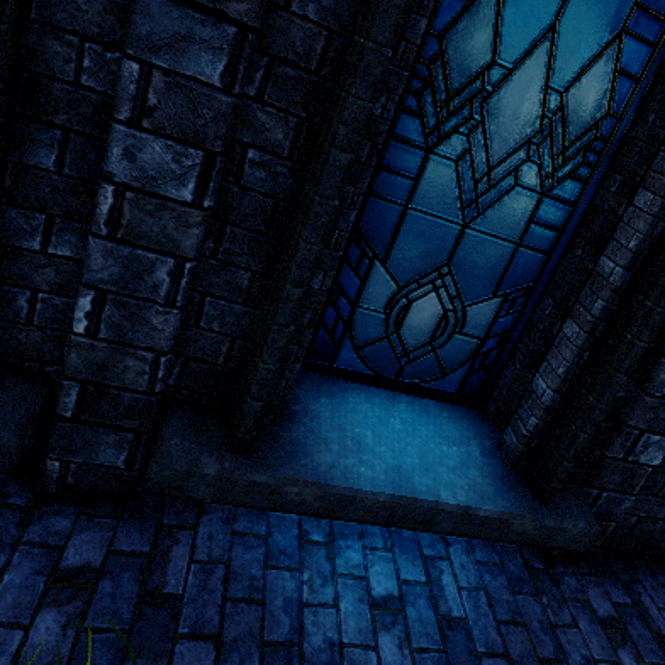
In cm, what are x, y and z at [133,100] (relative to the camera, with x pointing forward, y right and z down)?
(210, -74, -89)

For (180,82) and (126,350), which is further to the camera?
(126,350)

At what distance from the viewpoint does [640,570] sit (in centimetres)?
380

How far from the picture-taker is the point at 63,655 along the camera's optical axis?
7.93 ft

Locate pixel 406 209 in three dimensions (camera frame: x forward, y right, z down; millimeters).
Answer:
(2853, 405, -672)

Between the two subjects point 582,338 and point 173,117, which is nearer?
point 173,117

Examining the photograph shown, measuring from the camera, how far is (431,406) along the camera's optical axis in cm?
346

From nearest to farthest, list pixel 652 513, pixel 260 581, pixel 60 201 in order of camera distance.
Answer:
pixel 60 201 → pixel 260 581 → pixel 652 513

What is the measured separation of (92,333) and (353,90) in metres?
1.58

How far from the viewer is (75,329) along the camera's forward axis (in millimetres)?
2572

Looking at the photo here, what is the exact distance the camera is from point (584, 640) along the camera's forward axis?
3163 mm

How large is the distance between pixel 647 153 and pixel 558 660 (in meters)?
2.80

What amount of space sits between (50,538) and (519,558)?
8.80 feet

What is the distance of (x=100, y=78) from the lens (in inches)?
83.3

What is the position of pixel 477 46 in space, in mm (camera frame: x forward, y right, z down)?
(2453, 705, -1394)

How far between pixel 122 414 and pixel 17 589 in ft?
2.57

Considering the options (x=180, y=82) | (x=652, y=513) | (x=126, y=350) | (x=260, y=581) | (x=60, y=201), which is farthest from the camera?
(x=652, y=513)

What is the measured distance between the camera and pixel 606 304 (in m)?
2.70

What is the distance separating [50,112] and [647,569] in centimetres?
454

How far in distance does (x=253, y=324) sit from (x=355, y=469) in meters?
0.91

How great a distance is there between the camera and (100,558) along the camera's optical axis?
2797 millimetres

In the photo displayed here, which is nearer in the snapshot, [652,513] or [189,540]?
[189,540]

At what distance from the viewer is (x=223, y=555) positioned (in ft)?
9.80
